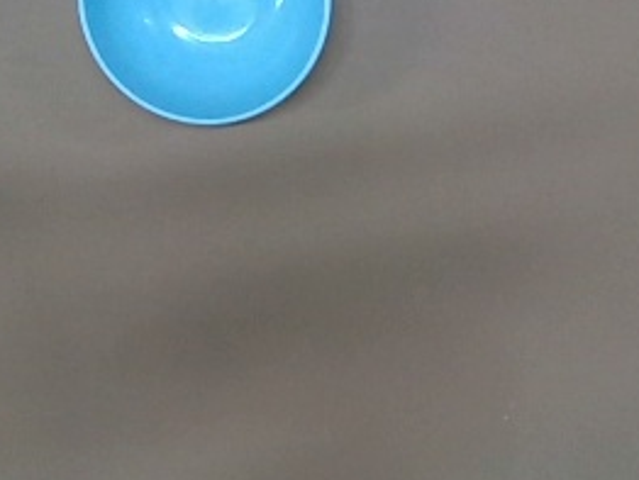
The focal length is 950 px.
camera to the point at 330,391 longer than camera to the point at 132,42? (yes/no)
yes

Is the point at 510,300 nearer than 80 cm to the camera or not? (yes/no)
yes

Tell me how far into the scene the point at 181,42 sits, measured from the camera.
Close to 55.0 cm.

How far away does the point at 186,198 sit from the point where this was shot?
The depth is 59.1 cm.

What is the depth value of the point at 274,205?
Maybe 59.3 cm.

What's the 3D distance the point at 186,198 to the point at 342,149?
Estimated: 10.2 cm.

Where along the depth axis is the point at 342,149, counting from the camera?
Around 58.2 cm.

